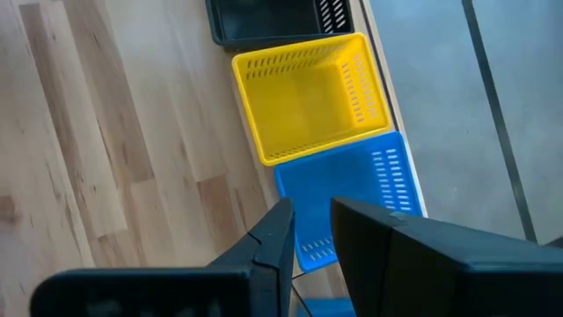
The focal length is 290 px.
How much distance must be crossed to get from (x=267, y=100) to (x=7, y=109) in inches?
11.48

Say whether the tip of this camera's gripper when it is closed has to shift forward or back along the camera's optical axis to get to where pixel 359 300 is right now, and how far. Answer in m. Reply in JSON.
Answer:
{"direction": "back", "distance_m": 0.031}

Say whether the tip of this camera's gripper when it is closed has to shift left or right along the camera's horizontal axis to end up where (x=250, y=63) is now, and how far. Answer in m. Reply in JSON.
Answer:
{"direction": "left", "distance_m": 0.049}

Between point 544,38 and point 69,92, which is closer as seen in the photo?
point 69,92

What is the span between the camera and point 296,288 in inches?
15.40

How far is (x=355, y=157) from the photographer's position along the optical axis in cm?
37.8

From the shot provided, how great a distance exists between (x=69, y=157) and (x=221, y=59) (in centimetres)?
21.7

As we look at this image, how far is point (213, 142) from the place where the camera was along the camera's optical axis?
37.3 cm

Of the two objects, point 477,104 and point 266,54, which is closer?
point 266,54

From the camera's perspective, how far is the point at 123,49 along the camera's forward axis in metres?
0.35

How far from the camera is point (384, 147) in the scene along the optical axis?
356 mm

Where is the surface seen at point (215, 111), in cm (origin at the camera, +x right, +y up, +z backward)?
(-9.4, 6.4, -37.5)

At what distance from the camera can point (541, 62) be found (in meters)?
1.83

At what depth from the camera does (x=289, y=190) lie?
369 mm

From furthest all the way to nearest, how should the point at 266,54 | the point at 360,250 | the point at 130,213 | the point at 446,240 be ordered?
the point at 130,213
the point at 266,54
the point at 360,250
the point at 446,240

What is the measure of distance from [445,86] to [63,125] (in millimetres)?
1784

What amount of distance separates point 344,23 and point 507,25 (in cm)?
205.6

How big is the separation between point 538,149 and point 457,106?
66.0cm

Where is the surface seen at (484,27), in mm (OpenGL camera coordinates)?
(1214, 809, -1726)

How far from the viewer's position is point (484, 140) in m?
1.67

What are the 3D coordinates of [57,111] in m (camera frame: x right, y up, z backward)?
(-0.265, 0.056, -0.327)

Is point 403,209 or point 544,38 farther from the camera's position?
point 544,38

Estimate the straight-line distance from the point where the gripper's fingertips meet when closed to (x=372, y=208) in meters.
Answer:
0.03

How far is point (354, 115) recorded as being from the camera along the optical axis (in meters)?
0.38

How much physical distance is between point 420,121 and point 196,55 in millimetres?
1464

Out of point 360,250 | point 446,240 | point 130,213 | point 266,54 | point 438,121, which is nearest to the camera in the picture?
point 446,240

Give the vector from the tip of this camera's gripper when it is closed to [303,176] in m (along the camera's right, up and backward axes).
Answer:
(0.012, -0.003, -0.260)
